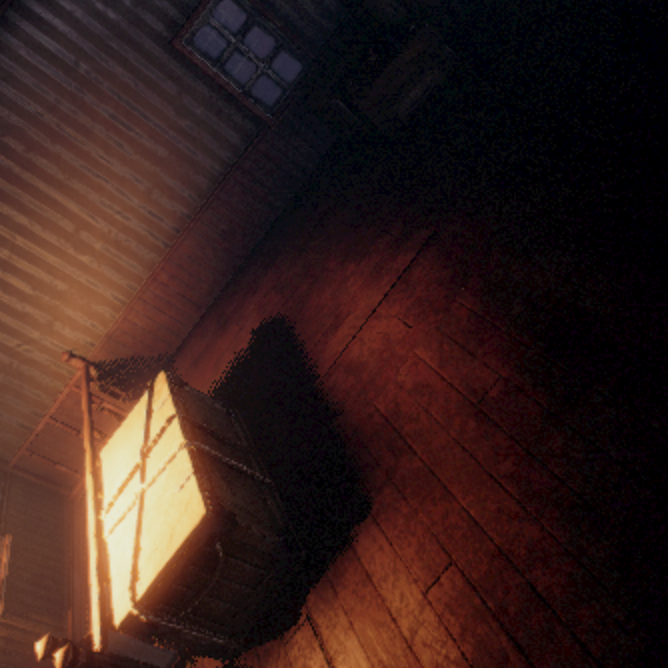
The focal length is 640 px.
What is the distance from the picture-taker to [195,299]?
8156 mm

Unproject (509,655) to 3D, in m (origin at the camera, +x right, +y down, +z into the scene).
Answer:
(0.83, 1.52, 3.30)

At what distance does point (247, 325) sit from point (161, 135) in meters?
2.46

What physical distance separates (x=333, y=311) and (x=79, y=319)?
357cm

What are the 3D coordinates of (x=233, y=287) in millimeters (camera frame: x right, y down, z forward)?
(-1284, -614, 8012)

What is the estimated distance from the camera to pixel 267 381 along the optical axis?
6.25 m

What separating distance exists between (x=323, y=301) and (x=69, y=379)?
12.4ft

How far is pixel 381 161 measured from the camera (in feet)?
22.3

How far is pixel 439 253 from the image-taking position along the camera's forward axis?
526 cm

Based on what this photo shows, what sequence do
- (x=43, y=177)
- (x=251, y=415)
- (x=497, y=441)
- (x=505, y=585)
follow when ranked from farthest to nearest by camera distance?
(x=43, y=177) > (x=251, y=415) > (x=497, y=441) > (x=505, y=585)

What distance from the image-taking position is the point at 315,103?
7.18 m

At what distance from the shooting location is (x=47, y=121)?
22.1 ft

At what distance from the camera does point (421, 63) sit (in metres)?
6.42

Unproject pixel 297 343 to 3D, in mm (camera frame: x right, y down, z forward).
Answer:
(-365, 66, 6194)

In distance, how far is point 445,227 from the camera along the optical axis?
5.37m

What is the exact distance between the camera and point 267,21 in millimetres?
7116

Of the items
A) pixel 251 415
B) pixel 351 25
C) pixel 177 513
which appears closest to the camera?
pixel 177 513

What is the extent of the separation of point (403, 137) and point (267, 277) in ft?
7.24

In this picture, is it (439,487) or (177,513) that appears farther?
(177,513)

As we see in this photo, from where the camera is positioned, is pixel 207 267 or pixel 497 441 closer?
pixel 497 441

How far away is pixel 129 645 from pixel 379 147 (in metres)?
6.03

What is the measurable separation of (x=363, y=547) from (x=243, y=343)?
3.22 meters

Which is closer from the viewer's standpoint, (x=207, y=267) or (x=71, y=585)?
(x=71, y=585)
